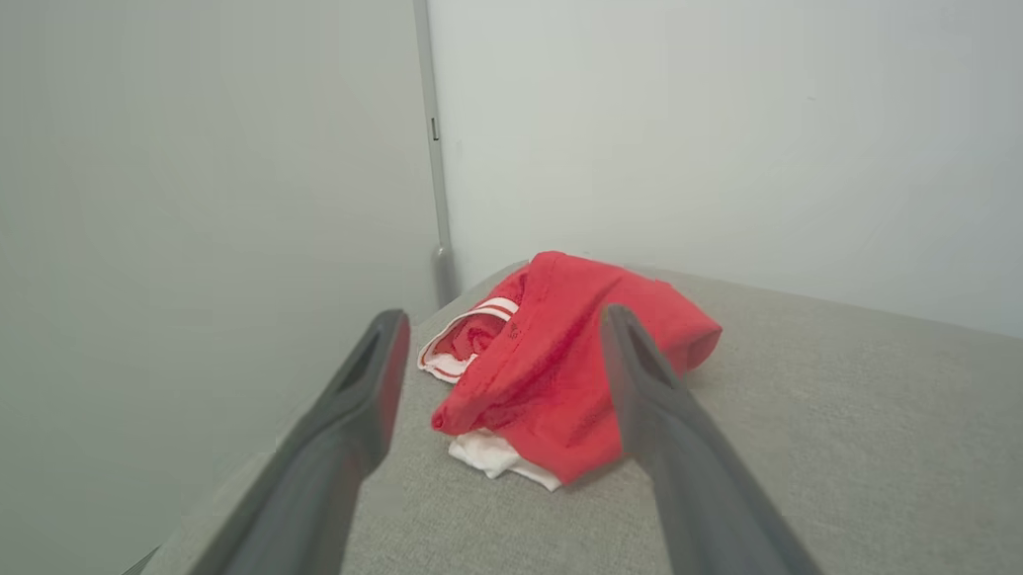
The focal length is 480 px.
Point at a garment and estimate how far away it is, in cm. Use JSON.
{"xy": [559, 372], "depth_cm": 30.2}
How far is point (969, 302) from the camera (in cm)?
55.8
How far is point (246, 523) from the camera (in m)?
0.061
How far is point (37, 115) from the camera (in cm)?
37.7
